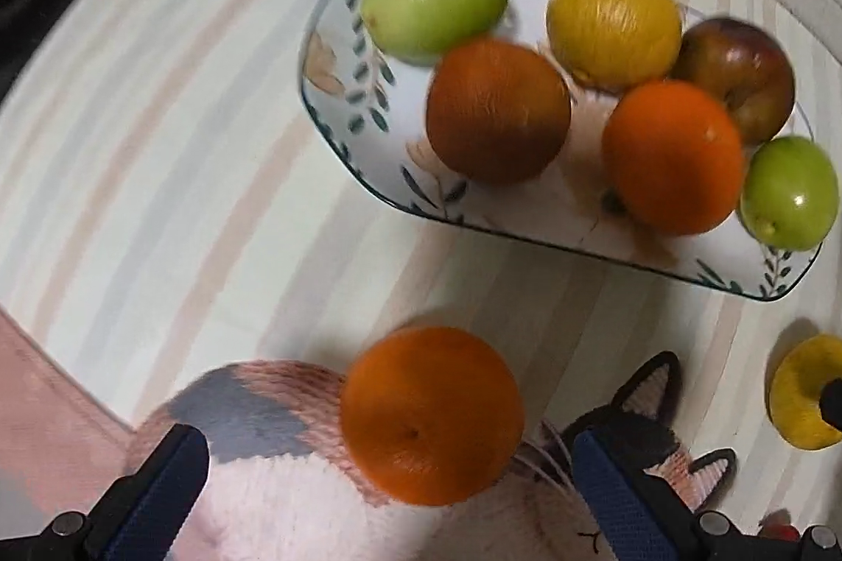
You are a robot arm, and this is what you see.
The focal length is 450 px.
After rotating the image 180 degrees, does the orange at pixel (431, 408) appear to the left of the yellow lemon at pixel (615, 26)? no
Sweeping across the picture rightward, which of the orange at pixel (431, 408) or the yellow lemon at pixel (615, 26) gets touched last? the yellow lemon
